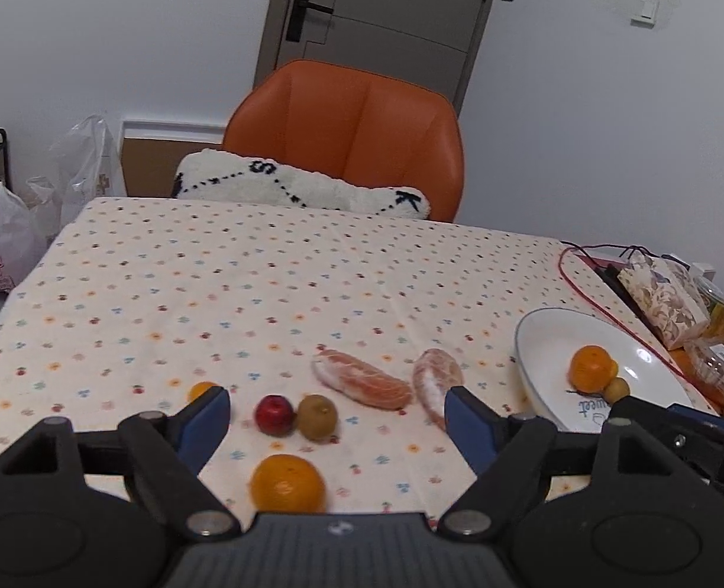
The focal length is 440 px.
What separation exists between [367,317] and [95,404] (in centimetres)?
23.4

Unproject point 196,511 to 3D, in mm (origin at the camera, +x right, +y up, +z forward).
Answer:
(-27, -36, 62)

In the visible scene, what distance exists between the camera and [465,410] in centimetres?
13.0

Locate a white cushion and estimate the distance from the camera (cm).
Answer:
(298,184), 78.0 cm

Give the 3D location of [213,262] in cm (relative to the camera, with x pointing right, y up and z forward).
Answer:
(-13.9, 3.0, 39.7)

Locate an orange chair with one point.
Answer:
(351, 131)

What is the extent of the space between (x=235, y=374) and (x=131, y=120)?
1.55 metres

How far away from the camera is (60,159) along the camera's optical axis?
118.6 cm

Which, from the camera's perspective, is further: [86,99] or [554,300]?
[86,99]

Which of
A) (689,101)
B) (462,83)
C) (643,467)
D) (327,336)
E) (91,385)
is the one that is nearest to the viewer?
(643,467)

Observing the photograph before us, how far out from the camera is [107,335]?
0.930 ft

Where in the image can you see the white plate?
[546,350]

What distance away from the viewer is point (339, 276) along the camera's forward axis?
433mm

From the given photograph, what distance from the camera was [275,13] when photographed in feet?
4.45

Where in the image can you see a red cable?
(568,280)

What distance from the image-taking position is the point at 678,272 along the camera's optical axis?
52.2 cm

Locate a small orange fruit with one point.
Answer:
(200, 390)

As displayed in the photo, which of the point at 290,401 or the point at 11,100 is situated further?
the point at 11,100

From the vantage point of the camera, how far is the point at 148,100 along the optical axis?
140.6cm

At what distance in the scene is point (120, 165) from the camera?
1383 mm

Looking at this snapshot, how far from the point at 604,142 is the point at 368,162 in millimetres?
758

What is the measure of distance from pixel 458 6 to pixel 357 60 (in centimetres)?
50.1

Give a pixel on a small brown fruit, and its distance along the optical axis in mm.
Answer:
(617, 387), 343 mm
